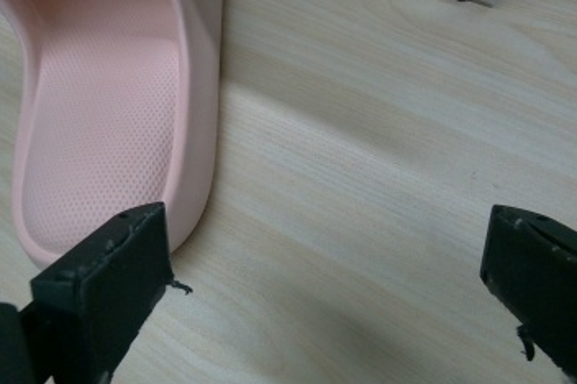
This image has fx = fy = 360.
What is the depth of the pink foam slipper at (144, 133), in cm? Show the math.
Real size ~ 8.9 cm
Endpoints: (18, 133), (215, 133)
Apparent size = 215 - 18 = 197 px
Depth = focal length * real size / apparent size = 360 * 8.9 / 197 = 16.3 cm
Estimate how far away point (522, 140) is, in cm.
16.1
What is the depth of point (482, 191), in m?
0.156
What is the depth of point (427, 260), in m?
0.150
